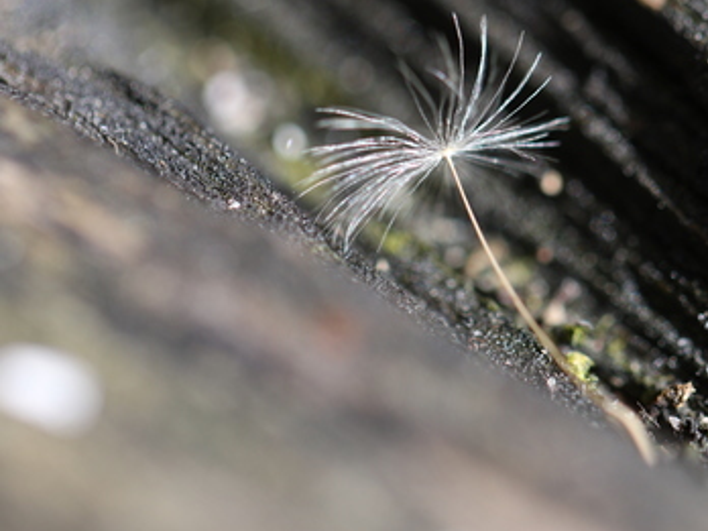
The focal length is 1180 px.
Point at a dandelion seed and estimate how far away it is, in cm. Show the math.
Position in the image: (448, 147)
Endpoints: (403, 70), (652, 460)
Span in the image = sqrt((652 - 403)^2 + (460 - 70)^2) = 463 px
Physical span ≈ 1.5 cm
Distance = focal length * physical span / span in the image = 1180 * 1.5 / 463 = 3.8 cm
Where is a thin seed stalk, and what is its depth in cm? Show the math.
Position in the image: (554, 350)
Endpoints: (444, 155), (652, 464)
Span in the image = sqrt((652 - 444)^2 + (464 - 155)^2) = 372 px
Physical span ≈ 1.0 cm
Distance = focal length * physical span / span in the image = 1180 * 1.0 / 372 = 3.2 cm
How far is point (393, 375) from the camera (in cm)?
2.6
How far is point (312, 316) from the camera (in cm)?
2.6
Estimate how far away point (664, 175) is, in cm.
3.5
